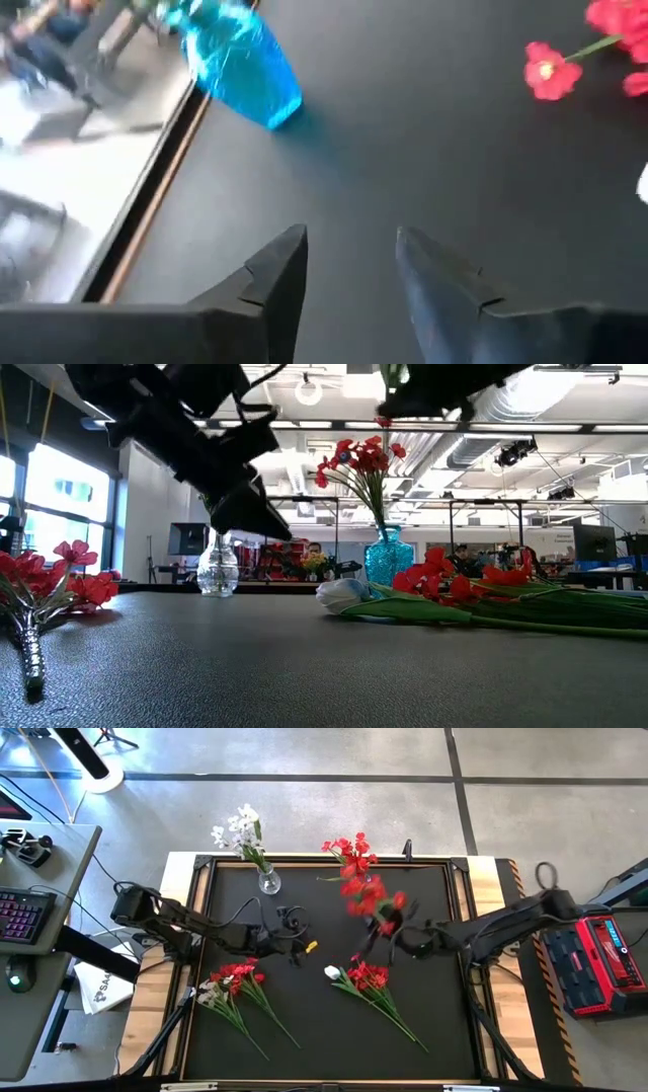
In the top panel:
For alignment with the blue vase near (x=243, y=61), the direction of travel is left.
Counting only the direction the gripper points, the blue vase near (x=243, y=61) is ahead of the jaw tips by 18cm.
